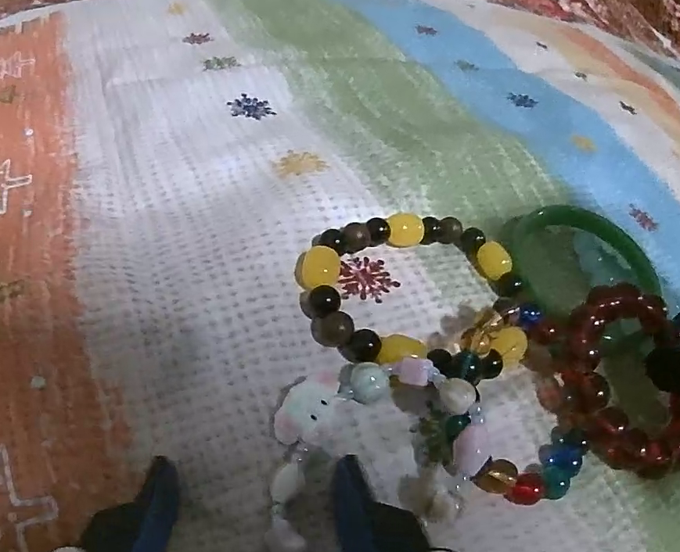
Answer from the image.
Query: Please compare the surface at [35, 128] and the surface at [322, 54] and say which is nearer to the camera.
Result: the surface at [35, 128]
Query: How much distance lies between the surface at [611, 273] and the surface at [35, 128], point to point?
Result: ~27.6 centimeters
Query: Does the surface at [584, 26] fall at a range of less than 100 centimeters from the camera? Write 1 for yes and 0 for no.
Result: 1
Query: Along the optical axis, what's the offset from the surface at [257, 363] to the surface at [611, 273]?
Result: ~6.6 centimeters
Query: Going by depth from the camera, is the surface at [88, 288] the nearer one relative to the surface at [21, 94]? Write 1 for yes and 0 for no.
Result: 1
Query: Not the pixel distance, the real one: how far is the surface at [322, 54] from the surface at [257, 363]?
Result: ~23.0 centimeters
